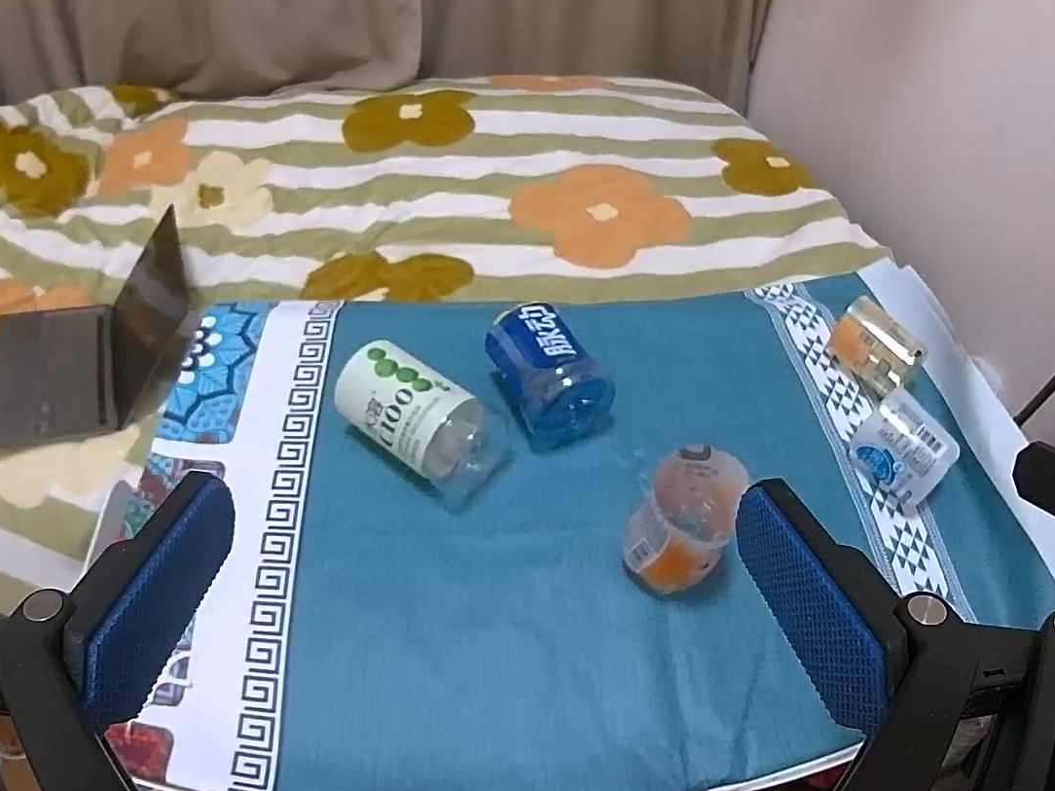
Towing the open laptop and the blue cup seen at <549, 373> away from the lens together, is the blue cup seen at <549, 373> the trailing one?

yes

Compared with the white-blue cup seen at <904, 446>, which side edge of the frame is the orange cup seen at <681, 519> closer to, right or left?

left

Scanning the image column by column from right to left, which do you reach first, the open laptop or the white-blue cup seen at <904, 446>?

the white-blue cup

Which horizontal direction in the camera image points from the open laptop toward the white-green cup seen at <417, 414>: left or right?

right

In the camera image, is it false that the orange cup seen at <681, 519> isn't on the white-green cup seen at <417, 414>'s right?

yes

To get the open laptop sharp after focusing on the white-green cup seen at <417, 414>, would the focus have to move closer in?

no

